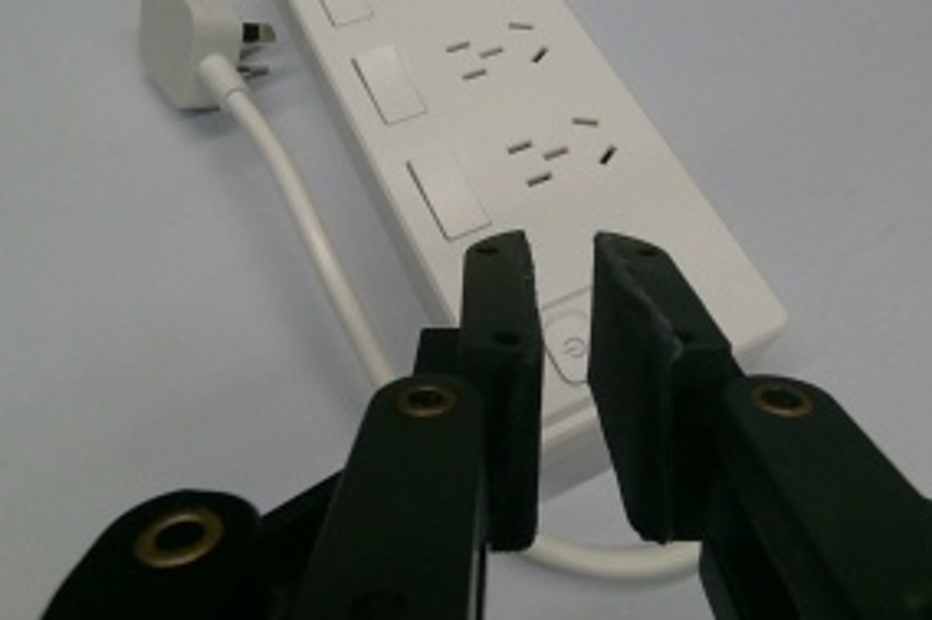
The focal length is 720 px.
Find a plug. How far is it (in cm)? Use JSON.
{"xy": [195, 31], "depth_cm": 21.3}
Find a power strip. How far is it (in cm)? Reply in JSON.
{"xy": [510, 139], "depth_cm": 21.7}
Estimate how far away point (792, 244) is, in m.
0.238
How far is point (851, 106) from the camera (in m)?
0.268
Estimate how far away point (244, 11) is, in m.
0.264
